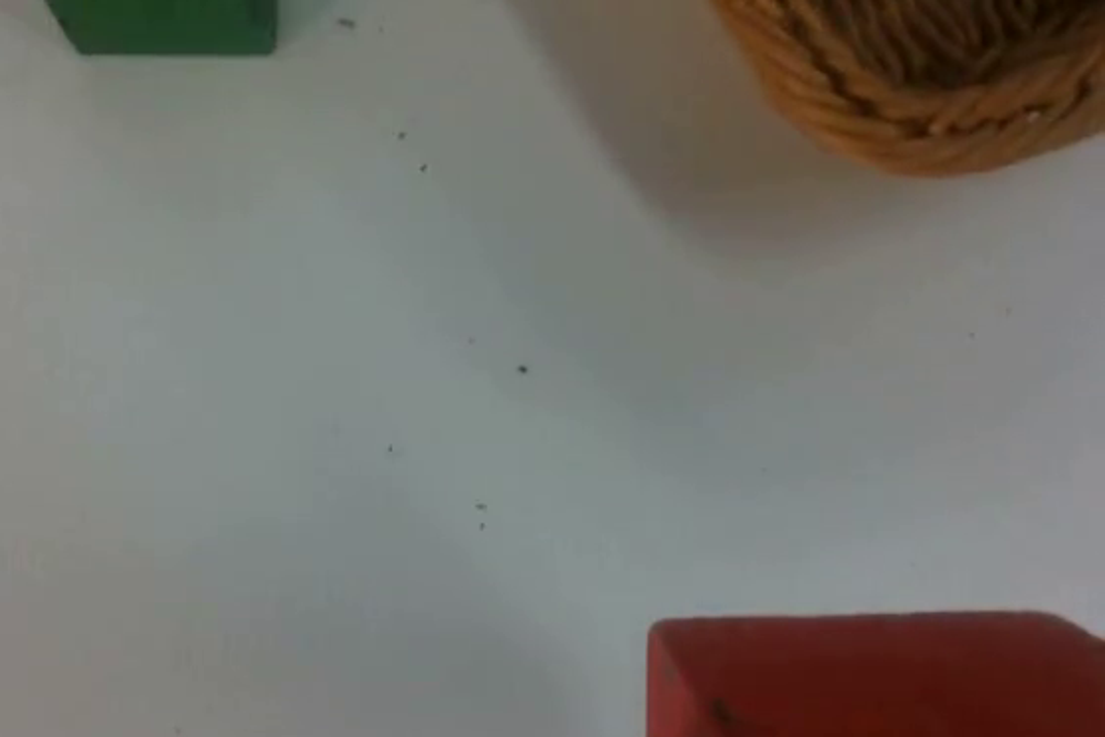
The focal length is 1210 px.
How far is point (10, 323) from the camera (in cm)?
29.4
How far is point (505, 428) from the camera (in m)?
0.290
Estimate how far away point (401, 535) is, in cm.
28.7
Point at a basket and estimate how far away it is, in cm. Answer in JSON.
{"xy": [957, 113], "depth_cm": 23.2}
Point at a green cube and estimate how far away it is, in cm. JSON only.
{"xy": [103, 28], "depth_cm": 28.7}
